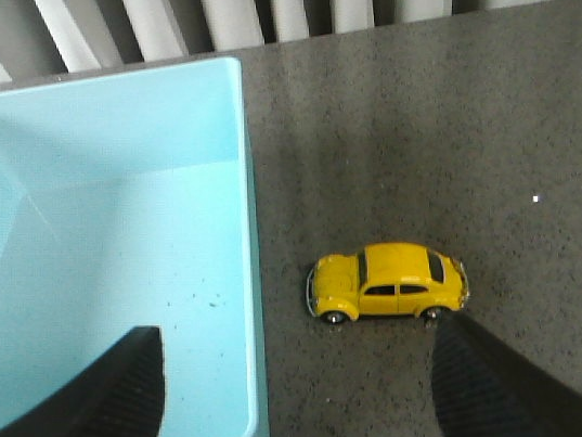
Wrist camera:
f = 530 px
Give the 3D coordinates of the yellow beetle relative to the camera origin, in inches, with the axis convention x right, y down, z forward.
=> [2.1, 1.6, 14.0]
